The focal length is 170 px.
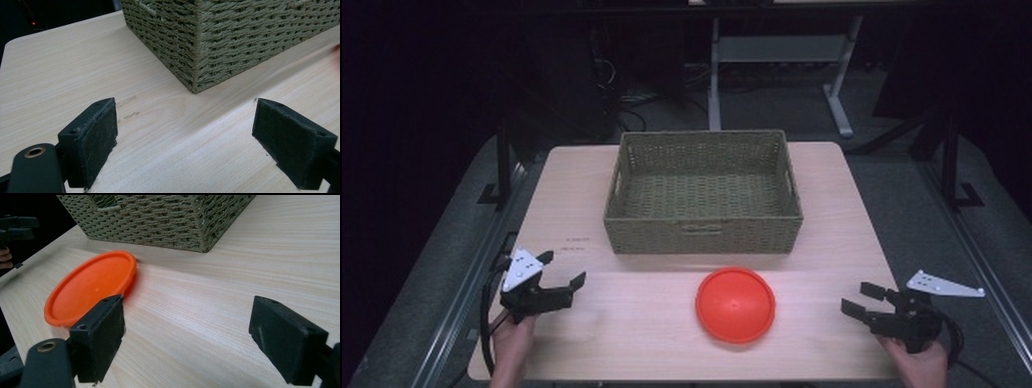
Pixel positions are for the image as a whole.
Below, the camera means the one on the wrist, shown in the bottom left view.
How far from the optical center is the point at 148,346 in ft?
0.56

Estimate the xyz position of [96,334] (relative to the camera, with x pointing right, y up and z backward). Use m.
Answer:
(-0.028, -0.016, -0.067)

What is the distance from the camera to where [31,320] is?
0.954 ft

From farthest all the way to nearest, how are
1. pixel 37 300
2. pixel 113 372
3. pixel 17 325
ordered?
1. pixel 37 300
2. pixel 17 325
3. pixel 113 372

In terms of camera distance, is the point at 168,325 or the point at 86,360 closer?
the point at 86,360

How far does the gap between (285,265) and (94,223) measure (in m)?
0.38

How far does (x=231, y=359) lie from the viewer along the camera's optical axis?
0.14m

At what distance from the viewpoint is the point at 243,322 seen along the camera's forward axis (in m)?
0.15

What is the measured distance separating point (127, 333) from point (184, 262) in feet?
0.40

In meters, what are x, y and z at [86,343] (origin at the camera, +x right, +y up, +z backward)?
(-0.030, -0.019, -0.064)

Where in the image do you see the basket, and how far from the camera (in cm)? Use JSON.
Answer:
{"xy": [160, 219], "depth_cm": 24.7}

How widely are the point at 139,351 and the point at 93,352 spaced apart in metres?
0.11

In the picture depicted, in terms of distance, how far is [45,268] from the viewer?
44.3 centimetres

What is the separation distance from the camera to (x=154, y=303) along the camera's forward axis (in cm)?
21.0

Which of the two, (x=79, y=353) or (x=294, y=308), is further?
(x=294, y=308)

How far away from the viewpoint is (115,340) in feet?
0.28

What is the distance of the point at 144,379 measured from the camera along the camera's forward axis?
0.15 m

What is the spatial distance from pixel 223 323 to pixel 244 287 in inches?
1.82
